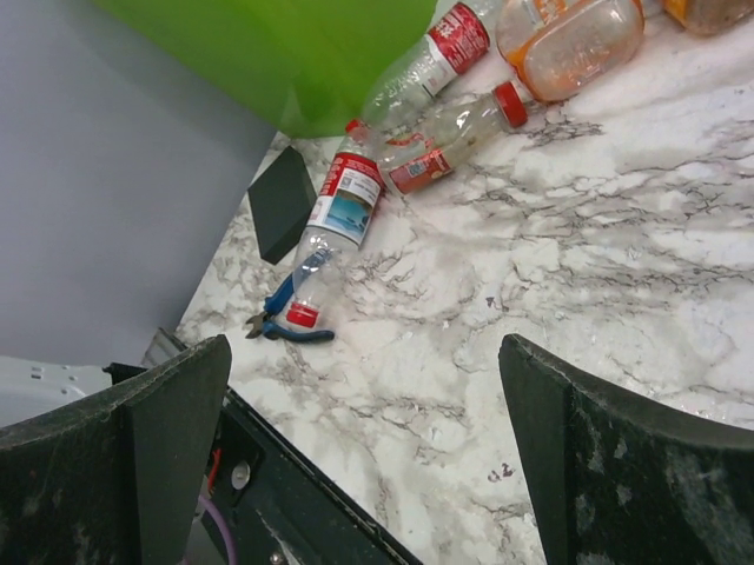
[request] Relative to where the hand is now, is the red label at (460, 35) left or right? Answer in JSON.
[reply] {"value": "right"}
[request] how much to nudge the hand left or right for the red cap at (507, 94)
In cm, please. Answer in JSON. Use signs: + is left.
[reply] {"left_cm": -12.3}
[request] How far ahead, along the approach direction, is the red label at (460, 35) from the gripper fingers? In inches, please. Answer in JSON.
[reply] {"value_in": 17.1}
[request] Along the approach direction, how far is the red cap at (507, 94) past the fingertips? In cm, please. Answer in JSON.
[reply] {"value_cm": 32.3}
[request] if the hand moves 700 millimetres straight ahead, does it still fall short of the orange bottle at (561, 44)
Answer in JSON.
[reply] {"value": false}
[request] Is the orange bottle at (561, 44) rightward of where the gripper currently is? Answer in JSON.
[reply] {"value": true}
